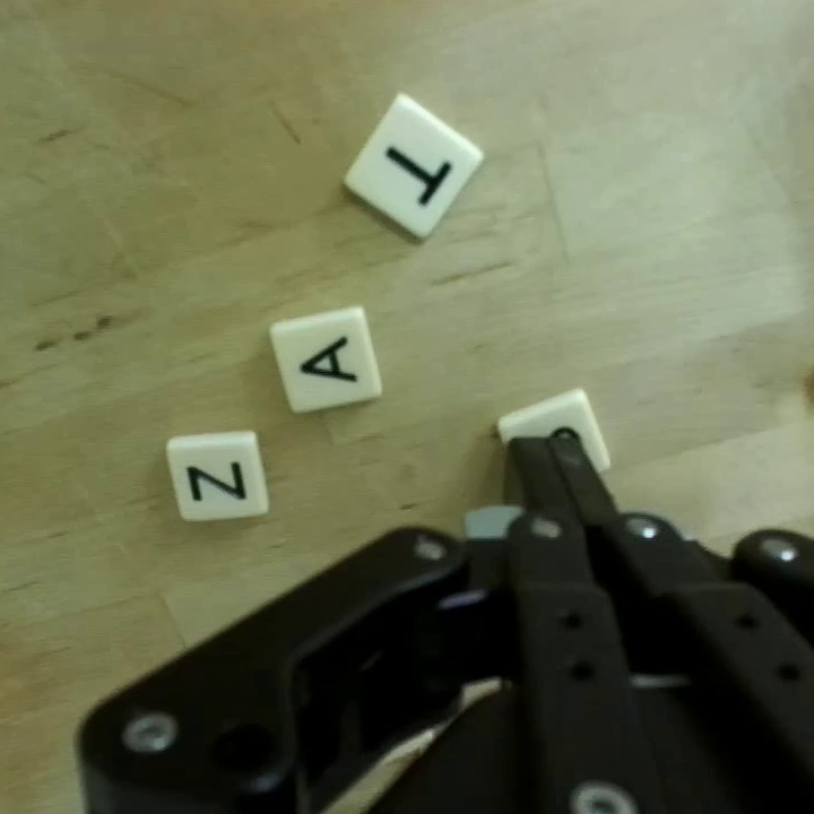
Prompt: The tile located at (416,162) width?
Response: approximately 0.7 inches

